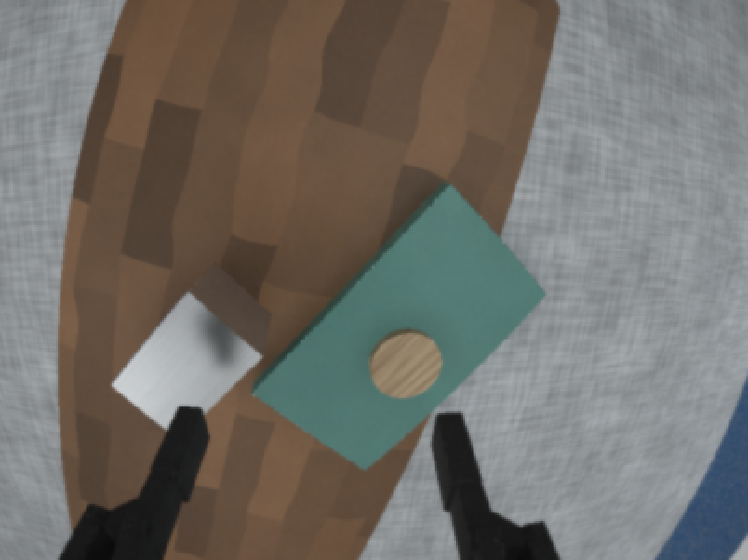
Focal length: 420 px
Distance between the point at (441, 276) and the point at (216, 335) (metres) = 0.125
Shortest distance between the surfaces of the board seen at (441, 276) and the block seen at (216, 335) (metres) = 0.020
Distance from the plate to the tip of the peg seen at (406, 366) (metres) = 0.007
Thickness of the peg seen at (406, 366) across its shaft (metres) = 0.042
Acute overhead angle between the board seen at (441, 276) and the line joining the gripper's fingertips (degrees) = 47
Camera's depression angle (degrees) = 72
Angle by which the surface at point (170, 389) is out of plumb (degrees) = 90
